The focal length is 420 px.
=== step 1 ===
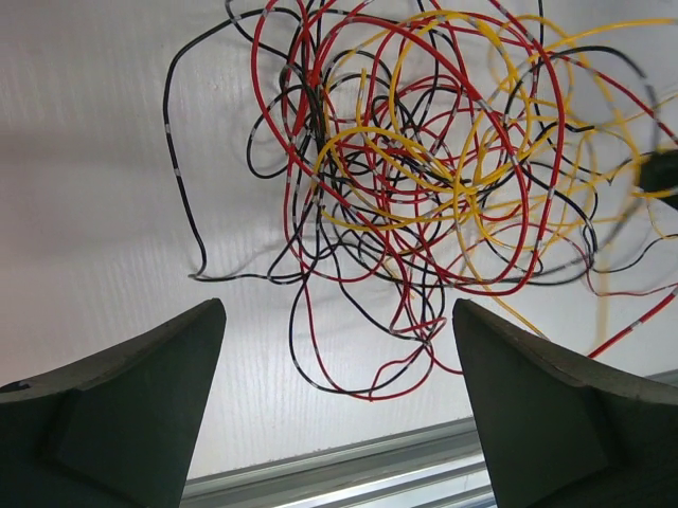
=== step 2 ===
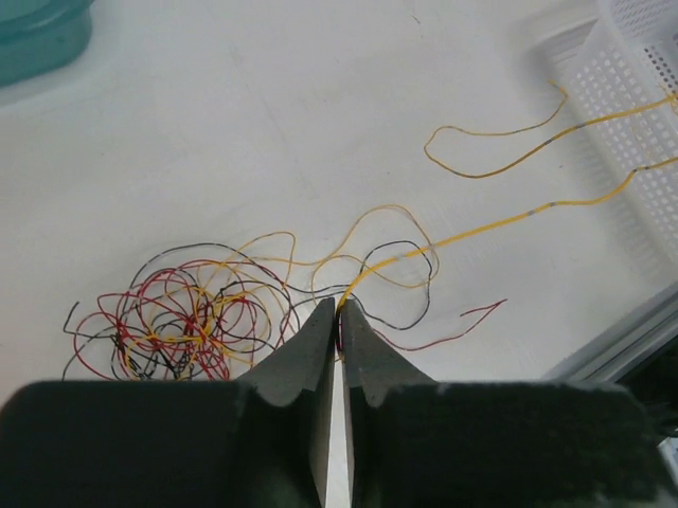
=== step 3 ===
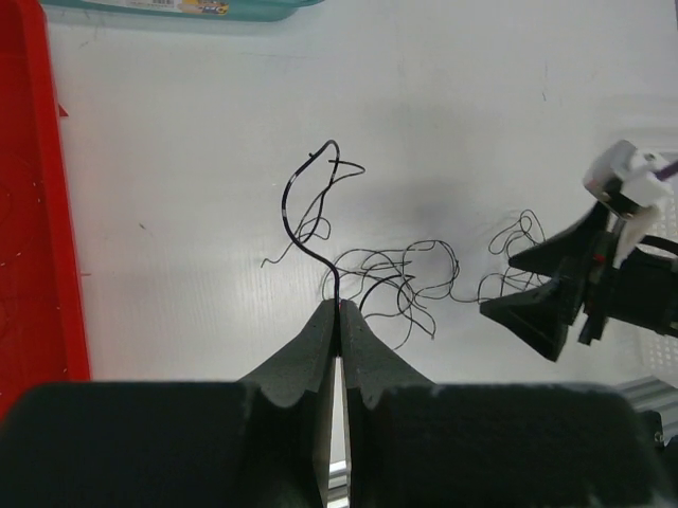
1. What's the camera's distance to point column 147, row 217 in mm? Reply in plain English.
From the lens, point column 147, row 217 is about 395 millimeters away.
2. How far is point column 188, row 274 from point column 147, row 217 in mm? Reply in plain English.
As the crow flies, point column 188, row 274 to point column 147, row 217 is 66 millimeters.
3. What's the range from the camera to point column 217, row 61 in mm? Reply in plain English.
The photo places point column 217, row 61 at a depth of 423 millimeters.
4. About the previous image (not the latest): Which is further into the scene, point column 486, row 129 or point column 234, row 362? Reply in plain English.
Of point column 486, row 129 and point column 234, row 362, the one with the larger depth is point column 486, row 129.
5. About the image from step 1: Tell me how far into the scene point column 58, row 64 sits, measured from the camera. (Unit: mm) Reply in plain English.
From the lens, point column 58, row 64 is about 152 millimeters away.
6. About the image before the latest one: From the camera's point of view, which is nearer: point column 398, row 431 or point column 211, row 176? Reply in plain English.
From the camera's viewpoint, the closer of point column 398, row 431 and point column 211, row 176 is point column 398, row 431.
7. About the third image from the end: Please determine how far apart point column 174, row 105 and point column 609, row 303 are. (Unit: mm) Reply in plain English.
Point column 174, row 105 and point column 609, row 303 sit about 316 millimeters from each other.
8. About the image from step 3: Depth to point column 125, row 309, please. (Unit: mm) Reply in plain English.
The camera sees point column 125, row 309 at a depth of 386 millimeters.
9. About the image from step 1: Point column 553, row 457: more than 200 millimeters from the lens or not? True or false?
False
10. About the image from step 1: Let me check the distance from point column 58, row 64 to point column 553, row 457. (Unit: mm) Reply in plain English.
As the crow flies, point column 58, row 64 to point column 553, row 457 is 194 millimeters.
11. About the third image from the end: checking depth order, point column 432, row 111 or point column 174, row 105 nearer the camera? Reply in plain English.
In the depth comparison of point column 432, row 111 and point column 174, row 105, the closer one is point column 174, row 105.
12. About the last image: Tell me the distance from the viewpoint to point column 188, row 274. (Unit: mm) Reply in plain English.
From where the picture was taken, point column 188, row 274 is about 405 millimeters away.
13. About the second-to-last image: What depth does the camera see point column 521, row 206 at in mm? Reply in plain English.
From where the picture was taken, point column 521, row 206 is about 452 millimeters away.
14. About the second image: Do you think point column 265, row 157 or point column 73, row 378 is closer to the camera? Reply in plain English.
The nearer to the camera, of point column 265, row 157 and point column 73, row 378, is point column 73, row 378.
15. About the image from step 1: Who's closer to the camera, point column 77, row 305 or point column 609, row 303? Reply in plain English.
Between point column 609, row 303 and point column 77, row 305, the nearer to the camera turns out to be point column 77, row 305.
